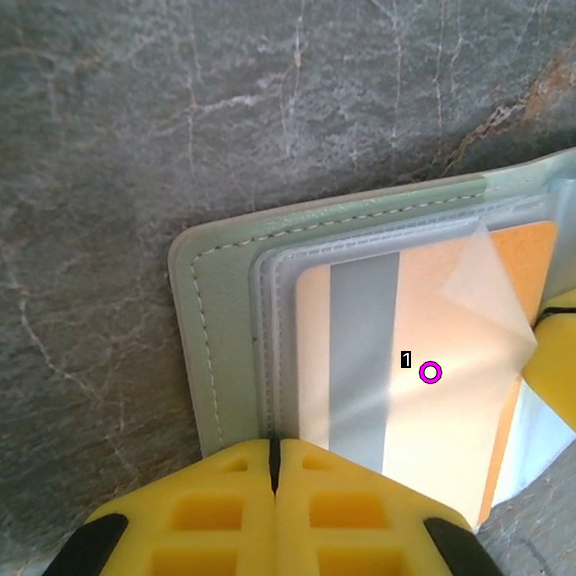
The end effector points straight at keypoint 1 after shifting 32 millimeters right and 14 millimeters up.
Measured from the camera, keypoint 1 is 97 millimeters away.
